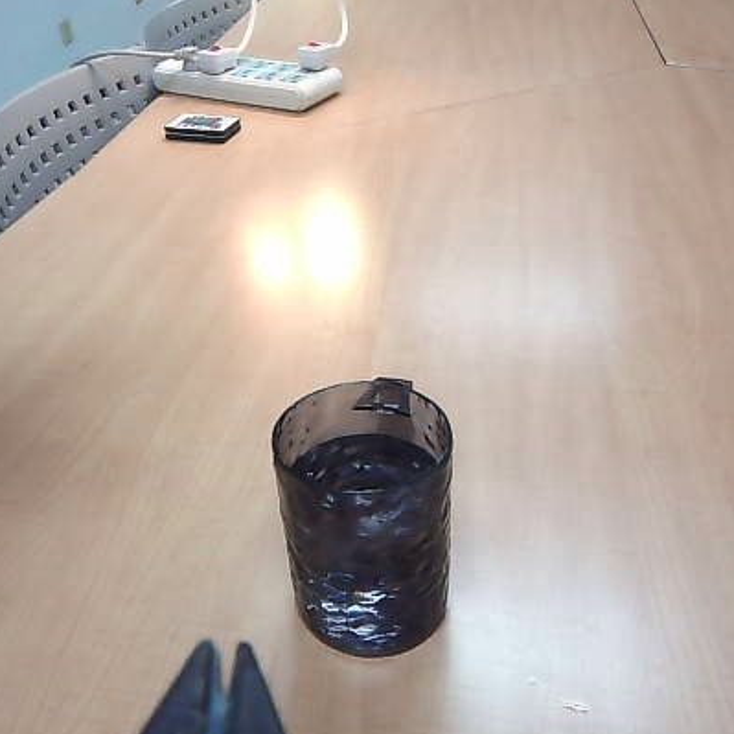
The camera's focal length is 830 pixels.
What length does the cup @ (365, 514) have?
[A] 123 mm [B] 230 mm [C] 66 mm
A
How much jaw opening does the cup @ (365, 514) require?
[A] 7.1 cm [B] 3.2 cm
A
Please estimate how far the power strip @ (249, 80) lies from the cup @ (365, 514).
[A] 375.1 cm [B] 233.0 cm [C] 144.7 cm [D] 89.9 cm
D
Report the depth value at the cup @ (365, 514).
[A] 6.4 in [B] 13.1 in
B
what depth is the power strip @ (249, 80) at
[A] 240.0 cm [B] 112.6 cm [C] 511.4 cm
B
